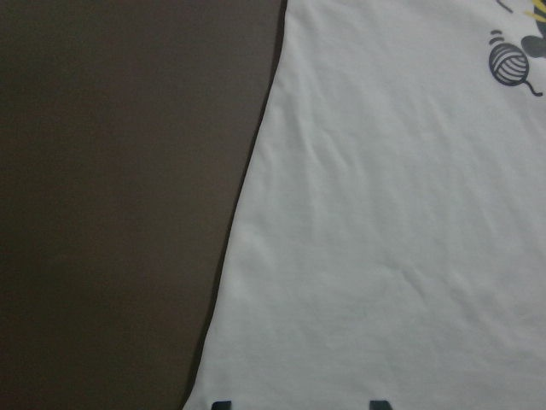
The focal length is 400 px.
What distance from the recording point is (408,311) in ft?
0.697

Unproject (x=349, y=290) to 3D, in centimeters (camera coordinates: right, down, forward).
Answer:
(3.9, 4.3, 20.4)

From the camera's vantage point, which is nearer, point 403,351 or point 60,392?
point 60,392

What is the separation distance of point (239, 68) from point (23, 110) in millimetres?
105

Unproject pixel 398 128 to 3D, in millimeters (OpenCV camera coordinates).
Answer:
(73, -46, 232)

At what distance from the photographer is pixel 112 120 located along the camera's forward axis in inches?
7.42

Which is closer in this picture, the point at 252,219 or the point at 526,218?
the point at 252,219

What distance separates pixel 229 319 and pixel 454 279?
0.420 ft

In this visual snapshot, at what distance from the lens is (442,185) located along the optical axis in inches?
9.19

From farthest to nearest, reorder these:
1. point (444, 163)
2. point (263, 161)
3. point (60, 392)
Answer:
point (444, 163) → point (263, 161) → point (60, 392)

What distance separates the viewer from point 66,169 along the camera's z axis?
0.588ft

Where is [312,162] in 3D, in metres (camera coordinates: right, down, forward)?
(0.021, -0.024, 0.213)

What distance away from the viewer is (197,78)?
0.204 metres

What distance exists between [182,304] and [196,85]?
0.109 meters

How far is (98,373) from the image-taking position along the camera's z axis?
0.168m

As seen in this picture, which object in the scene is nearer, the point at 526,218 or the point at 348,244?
the point at 348,244

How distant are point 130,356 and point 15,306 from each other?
51 mm

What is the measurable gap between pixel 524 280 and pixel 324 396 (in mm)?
141

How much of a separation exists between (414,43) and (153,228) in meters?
0.192

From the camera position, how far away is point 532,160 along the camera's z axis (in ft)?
0.836

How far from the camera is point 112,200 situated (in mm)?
182

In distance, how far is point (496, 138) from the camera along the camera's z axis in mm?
250

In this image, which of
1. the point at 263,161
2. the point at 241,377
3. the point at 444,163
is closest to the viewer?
the point at 241,377
